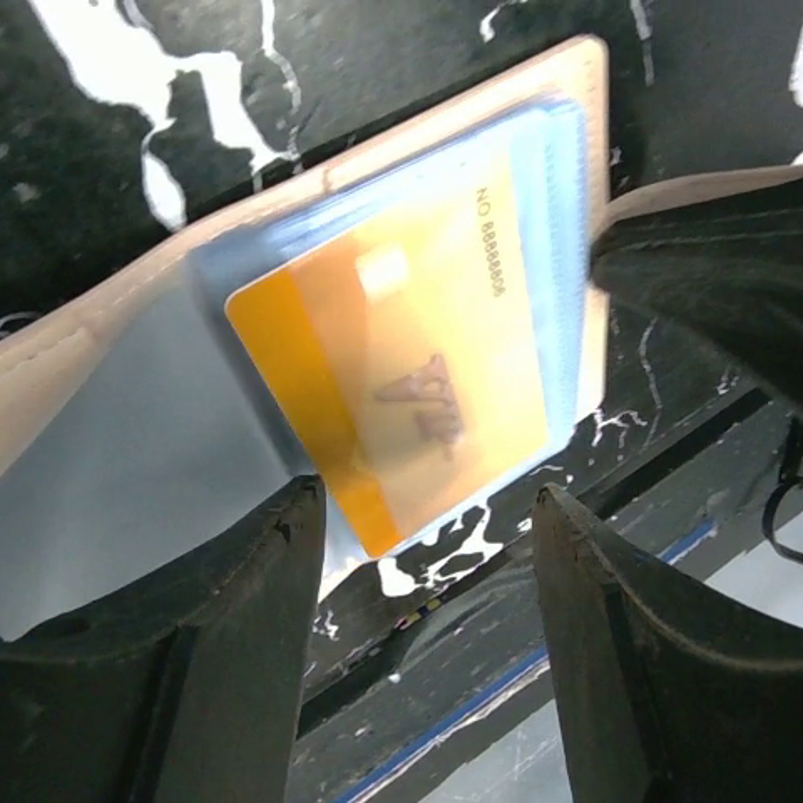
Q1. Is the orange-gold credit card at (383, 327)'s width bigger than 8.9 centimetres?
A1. no

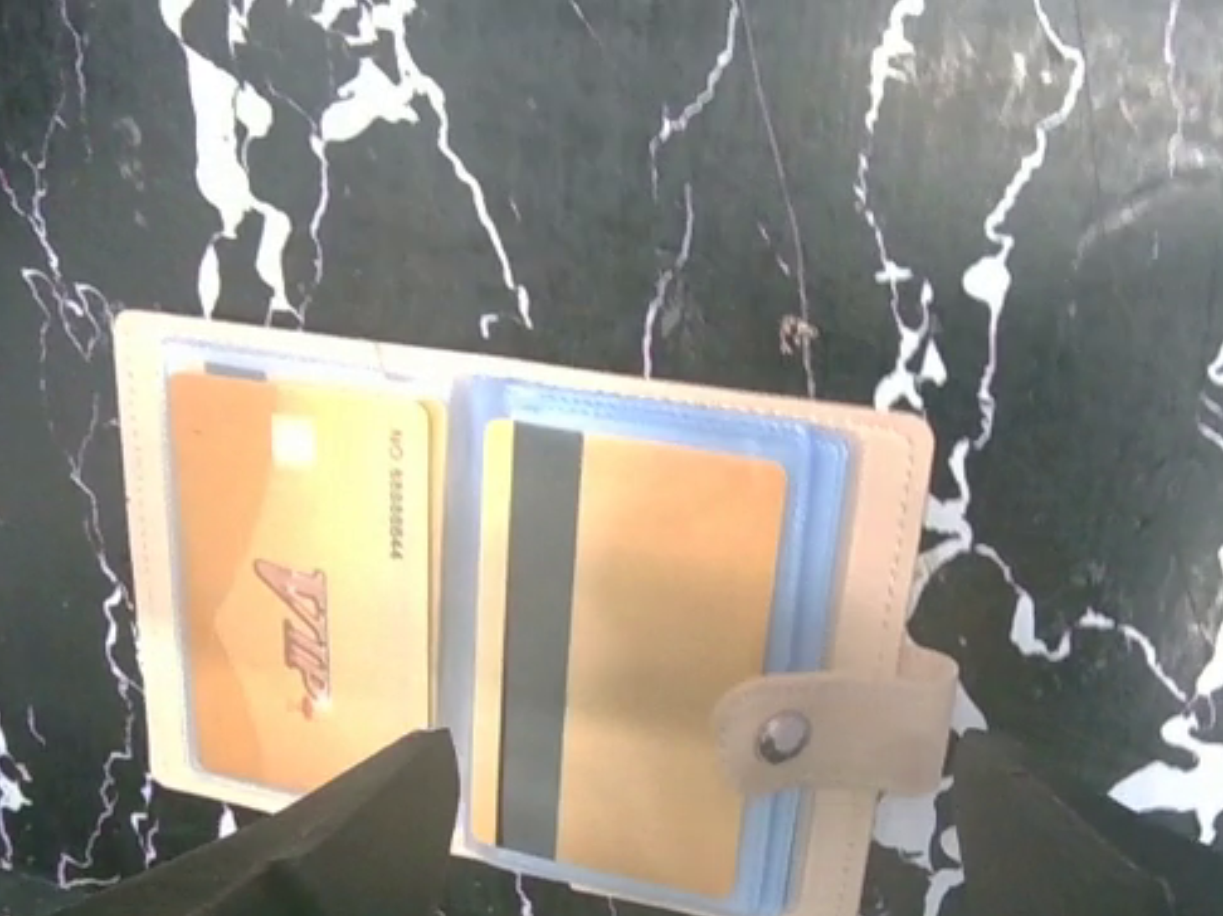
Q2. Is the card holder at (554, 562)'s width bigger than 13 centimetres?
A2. no

